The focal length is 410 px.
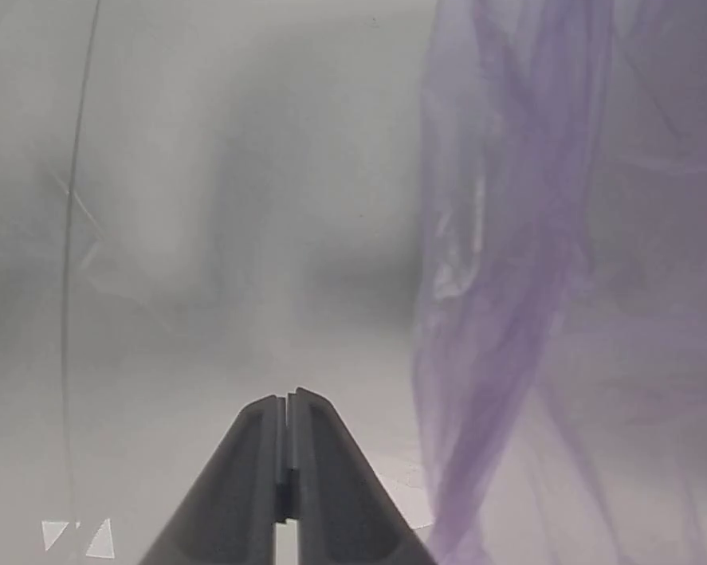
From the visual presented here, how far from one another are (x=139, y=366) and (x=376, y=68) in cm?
21.8

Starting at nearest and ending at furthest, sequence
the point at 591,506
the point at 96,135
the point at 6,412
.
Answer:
the point at 6,412, the point at 96,135, the point at 591,506

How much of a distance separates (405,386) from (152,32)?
10.06 inches

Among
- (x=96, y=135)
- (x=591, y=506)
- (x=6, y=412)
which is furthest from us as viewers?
(x=591, y=506)

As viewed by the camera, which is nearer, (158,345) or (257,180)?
(158,345)

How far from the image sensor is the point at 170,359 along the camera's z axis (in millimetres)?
181

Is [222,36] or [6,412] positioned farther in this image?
[222,36]

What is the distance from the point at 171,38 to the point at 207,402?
0.215 metres

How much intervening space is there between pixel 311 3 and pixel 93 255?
215 mm

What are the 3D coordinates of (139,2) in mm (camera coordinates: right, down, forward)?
(-141, -185, 210)

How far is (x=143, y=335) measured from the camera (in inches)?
7.08

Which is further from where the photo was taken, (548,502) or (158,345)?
(548,502)

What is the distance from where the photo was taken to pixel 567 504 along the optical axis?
0.216 meters

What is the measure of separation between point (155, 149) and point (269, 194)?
68 mm

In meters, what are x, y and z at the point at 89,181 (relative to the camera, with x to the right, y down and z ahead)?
(-0.139, -0.049, 0.185)

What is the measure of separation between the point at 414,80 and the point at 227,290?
0.568ft

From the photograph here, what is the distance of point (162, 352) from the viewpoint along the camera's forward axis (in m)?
0.181

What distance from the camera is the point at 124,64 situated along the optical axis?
20.0 cm

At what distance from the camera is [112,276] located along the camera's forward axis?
0.181 metres

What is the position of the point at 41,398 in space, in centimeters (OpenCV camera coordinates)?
(-14.2, 6.3, 16.2)

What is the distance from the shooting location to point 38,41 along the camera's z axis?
0.621 feet

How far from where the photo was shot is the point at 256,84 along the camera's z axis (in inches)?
8.54

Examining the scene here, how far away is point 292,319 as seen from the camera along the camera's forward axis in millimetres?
197
